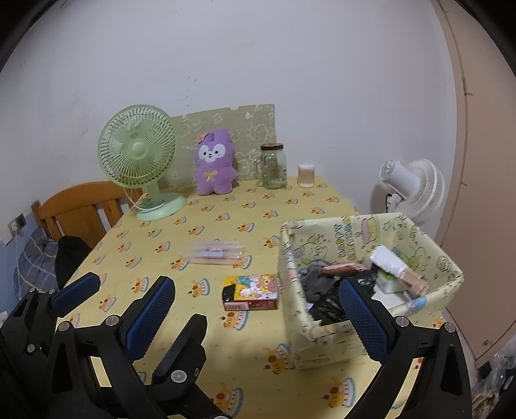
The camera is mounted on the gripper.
The direct distance between the yellow patterned fabric box at (x=419, y=255) and the purple plush toy at (x=214, y=163) works out to 58.6 cm.
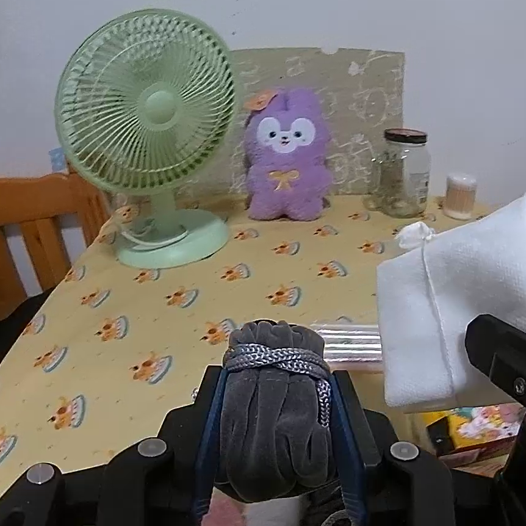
The direct distance between the small cotton-swab tub at (x=461, y=195) and the grey velvet drawstring pouch at (x=273, y=421) works out to 60.5 cm.
